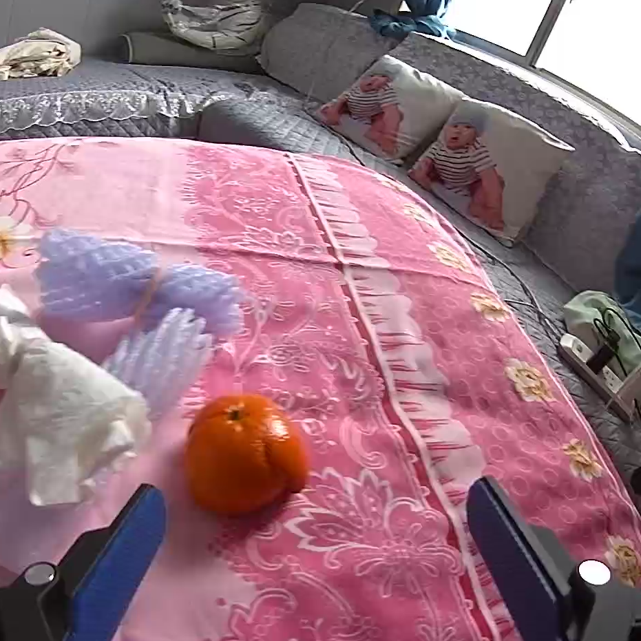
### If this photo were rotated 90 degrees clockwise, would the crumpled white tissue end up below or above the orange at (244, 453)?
above

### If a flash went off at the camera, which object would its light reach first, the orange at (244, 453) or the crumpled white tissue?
the crumpled white tissue

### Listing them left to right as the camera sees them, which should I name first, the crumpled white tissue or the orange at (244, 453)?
the crumpled white tissue

